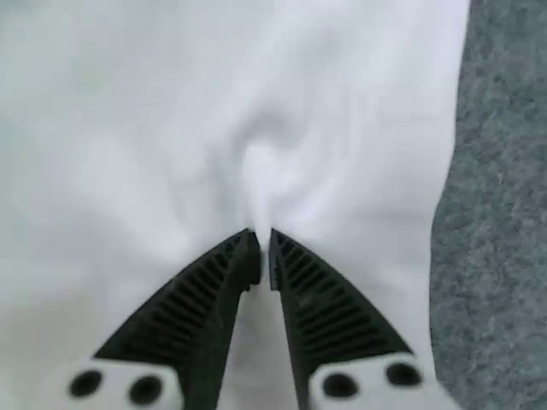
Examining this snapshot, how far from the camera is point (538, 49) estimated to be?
4.91 inches

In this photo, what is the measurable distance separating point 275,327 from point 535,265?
10.0 cm

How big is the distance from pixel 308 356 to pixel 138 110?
0.089 metres

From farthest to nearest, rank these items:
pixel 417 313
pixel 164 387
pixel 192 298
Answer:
pixel 417 313 > pixel 192 298 > pixel 164 387

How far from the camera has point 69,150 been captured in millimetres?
122

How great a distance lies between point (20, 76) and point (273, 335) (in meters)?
0.114

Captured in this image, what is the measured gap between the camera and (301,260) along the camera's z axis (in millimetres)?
113

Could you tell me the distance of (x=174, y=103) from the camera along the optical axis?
124mm

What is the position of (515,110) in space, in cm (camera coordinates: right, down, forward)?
(8.2, -2.9, 12.9)

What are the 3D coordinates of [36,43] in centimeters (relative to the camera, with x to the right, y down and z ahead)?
(-6.4, -4.3, 10.7)

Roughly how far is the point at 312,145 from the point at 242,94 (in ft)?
0.093

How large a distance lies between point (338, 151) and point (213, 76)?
0.155 ft

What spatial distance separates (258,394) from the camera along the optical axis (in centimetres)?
14.2

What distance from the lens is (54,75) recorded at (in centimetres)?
11.2

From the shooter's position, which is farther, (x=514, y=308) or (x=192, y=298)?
(x=514, y=308)

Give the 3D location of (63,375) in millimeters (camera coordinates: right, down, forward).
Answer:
(-39, 34, 74)

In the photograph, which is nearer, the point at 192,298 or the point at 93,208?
the point at 192,298

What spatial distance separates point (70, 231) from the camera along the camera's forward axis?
128mm

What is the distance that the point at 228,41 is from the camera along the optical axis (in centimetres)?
11.8

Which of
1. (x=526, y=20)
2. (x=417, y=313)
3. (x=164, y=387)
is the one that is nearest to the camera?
(x=164, y=387)

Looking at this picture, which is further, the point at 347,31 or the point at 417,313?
the point at 417,313

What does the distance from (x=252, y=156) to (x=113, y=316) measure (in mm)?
74

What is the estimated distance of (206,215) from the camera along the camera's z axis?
0.436 feet
